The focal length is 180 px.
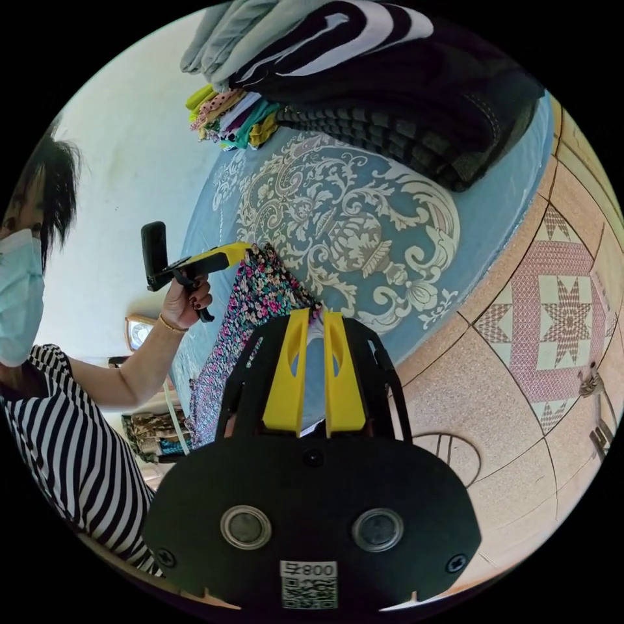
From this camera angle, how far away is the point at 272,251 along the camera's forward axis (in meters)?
0.377

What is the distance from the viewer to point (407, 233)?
202mm

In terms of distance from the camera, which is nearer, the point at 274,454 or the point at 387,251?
the point at 274,454

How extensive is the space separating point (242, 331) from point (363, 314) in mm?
319

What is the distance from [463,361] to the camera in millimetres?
681

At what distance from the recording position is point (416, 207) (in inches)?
7.44

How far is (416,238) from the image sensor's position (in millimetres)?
196

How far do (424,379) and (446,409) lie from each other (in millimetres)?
211

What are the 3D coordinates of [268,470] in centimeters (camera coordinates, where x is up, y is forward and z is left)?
(-4.4, 4.0, 1.3)

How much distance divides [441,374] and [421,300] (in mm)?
795

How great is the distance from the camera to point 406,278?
212 mm

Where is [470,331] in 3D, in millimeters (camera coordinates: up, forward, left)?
(-67, 657, -739)

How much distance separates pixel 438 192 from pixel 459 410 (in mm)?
998

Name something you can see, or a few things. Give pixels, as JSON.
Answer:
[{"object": "floral pants", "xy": [250, 312]}, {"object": "bed", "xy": [481, 214]}]

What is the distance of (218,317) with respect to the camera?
1.927 feet

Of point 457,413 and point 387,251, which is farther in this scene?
point 457,413

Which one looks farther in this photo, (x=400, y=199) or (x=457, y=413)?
(x=457, y=413)

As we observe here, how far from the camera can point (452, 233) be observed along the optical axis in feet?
0.562
